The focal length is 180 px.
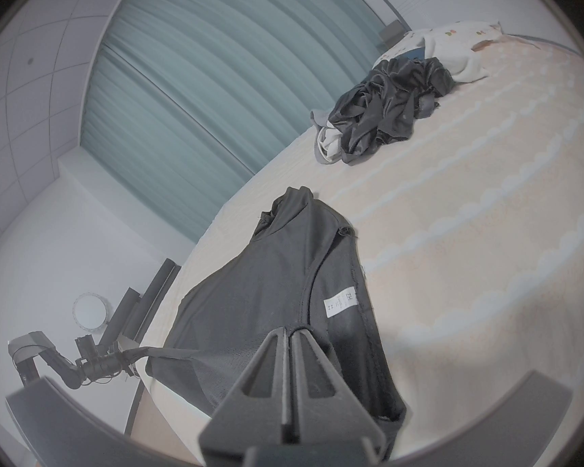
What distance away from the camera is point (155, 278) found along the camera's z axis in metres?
1.917

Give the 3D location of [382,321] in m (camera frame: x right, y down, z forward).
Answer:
(0.070, 0.067, 0.119)

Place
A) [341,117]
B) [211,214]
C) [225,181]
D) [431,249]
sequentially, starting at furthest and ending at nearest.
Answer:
[211,214] → [225,181] → [341,117] → [431,249]

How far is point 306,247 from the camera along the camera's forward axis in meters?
0.235

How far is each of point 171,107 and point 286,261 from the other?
199.1 centimetres

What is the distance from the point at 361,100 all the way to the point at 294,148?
64.7 cm

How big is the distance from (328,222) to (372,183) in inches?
3.47

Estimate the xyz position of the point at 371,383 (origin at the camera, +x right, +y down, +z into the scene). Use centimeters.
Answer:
(5.4, 9.8, 8.8)

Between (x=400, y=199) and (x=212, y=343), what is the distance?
347 millimetres

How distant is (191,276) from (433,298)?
0.812 metres

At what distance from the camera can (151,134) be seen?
1430 mm

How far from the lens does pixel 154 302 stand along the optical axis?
69.11 inches

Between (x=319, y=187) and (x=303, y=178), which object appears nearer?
(x=319, y=187)

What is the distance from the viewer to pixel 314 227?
24.9 cm

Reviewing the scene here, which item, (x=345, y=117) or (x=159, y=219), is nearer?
(x=345, y=117)

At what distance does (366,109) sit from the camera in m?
0.275

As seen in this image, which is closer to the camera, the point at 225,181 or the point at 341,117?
the point at 341,117

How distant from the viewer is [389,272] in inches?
5.56

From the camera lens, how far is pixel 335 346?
12.6 cm

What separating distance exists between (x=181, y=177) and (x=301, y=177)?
6.313 ft

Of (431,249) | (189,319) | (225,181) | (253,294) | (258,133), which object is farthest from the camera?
(225,181)

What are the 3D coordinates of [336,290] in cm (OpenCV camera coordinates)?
(4.3, 5.5, 16.3)

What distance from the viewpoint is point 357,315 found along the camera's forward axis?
133 millimetres
